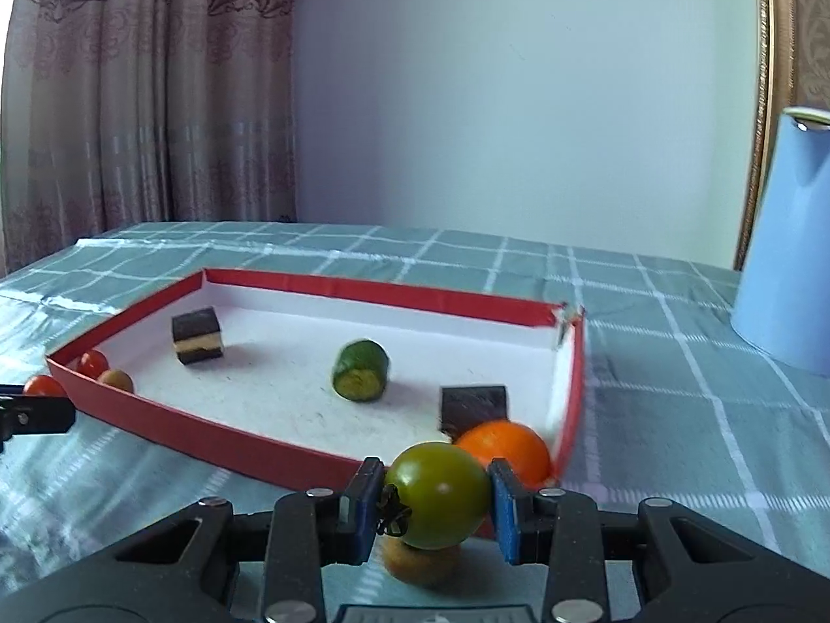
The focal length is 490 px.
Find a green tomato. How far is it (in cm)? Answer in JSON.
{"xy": [438, 478], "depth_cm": 12.5}
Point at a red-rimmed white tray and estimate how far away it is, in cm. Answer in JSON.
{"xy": [260, 411], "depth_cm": 27.3}
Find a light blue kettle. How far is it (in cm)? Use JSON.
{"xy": [808, 287], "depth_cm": 33.3}
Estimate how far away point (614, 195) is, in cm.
100.9
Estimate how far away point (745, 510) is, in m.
0.204
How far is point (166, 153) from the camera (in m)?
0.989
